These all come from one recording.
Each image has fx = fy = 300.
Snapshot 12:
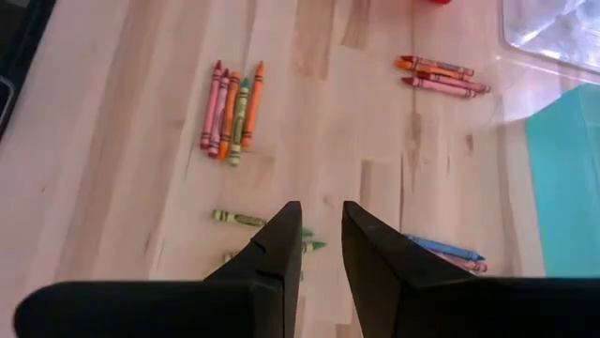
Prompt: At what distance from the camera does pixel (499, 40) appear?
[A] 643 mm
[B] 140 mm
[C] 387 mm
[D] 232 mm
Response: C

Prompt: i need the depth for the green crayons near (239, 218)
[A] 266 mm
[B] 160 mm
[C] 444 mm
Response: A

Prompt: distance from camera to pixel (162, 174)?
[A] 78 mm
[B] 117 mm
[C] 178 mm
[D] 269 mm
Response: D

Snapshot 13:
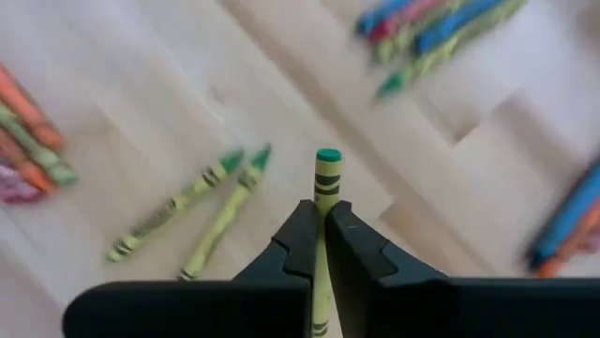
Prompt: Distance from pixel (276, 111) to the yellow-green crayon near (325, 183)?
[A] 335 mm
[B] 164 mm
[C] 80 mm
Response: C

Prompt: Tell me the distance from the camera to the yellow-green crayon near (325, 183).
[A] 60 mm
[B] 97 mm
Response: B

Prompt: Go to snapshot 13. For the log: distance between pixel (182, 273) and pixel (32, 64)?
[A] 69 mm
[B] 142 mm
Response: B

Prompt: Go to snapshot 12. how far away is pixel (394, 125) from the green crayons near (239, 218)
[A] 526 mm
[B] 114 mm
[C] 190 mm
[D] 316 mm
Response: C

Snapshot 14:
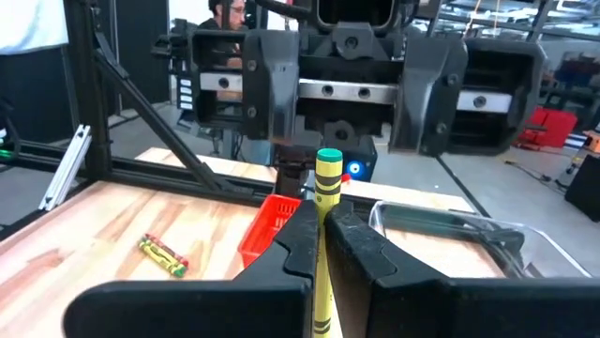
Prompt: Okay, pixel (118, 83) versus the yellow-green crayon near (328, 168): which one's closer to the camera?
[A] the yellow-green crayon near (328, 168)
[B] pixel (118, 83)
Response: A

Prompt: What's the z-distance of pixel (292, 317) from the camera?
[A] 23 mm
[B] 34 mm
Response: B

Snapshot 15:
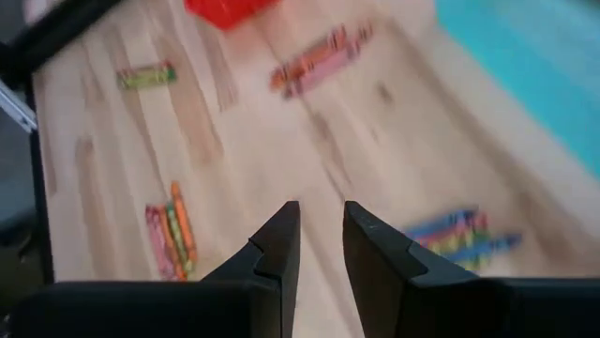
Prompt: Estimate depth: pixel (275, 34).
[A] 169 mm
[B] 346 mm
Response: B

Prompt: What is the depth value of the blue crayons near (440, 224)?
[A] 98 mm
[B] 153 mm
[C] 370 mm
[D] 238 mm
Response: D

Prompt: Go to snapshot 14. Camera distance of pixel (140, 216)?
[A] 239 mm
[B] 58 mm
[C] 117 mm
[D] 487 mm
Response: D

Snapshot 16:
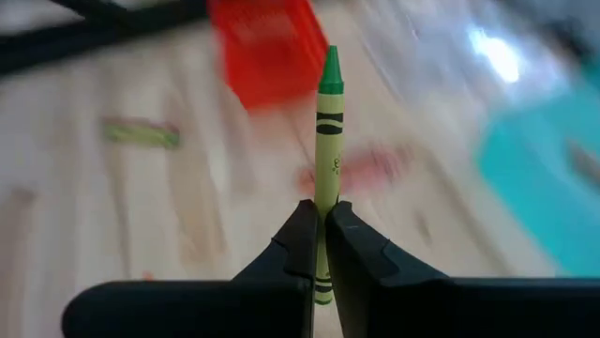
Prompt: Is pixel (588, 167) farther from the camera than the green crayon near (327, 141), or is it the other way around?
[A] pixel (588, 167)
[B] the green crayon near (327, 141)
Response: A

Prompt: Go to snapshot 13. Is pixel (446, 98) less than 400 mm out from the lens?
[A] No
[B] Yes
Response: B

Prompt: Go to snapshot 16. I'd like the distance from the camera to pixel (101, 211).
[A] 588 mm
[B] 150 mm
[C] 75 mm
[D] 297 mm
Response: D

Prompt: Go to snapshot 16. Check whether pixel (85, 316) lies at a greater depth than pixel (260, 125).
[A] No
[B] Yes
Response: A

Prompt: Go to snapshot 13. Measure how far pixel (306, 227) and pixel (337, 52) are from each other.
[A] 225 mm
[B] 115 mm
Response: B

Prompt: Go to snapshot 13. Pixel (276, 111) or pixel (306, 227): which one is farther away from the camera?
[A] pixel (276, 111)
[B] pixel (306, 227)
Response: A

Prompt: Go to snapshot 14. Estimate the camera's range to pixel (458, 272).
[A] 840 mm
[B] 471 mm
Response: B

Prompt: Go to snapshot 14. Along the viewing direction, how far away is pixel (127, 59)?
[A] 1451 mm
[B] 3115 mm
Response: B

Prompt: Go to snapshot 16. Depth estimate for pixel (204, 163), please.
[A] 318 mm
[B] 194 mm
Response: A

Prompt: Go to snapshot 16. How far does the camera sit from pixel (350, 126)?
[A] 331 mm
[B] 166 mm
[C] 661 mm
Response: A

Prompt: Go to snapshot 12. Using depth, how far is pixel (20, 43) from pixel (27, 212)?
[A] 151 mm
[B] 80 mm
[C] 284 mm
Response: A

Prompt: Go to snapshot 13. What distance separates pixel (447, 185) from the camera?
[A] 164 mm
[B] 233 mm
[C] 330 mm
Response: A

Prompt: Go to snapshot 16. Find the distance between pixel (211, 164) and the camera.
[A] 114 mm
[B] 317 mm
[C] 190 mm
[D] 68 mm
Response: B

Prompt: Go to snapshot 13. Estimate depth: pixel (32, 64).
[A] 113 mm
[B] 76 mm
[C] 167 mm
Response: C

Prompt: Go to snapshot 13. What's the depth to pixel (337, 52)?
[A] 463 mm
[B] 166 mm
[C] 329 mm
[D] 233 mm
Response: B

